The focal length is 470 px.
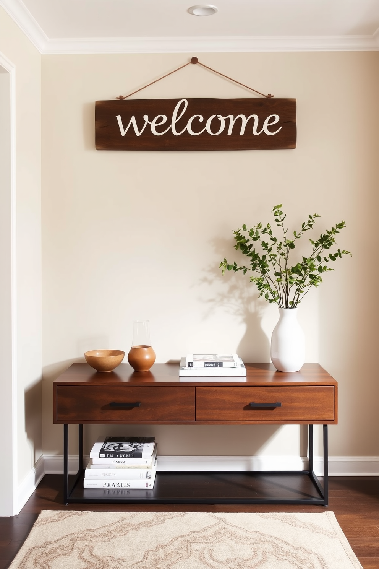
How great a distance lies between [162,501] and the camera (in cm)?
243

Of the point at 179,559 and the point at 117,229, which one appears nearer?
the point at 179,559

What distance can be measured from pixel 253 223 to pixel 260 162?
364mm

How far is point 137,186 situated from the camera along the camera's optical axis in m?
2.77

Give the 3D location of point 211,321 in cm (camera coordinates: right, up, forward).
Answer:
(13, -22, 279)

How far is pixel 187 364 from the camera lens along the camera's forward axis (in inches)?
98.7

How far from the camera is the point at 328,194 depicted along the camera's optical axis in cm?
275

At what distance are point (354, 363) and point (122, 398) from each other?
1396mm

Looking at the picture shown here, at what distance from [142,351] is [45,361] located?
0.68 m

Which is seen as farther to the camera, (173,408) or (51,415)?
(51,415)

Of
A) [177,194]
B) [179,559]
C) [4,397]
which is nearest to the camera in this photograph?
[179,559]

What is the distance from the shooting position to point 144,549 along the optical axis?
2.05m

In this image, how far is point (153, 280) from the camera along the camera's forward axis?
2.79 metres

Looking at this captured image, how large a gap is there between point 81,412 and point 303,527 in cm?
122

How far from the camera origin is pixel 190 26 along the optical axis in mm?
2562

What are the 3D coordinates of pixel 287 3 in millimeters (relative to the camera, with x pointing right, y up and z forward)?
(492, 1402, 2326)

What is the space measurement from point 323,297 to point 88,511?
175cm

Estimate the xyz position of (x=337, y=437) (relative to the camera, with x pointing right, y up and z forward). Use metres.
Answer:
(0.89, -0.92, 2.80)

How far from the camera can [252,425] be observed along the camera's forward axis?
2.76 metres

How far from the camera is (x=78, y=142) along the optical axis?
2.76 metres

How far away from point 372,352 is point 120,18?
92.8 inches

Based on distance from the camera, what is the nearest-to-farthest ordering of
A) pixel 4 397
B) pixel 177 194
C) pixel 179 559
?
pixel 179 559 → pixel 4 397 → pixel 177 194
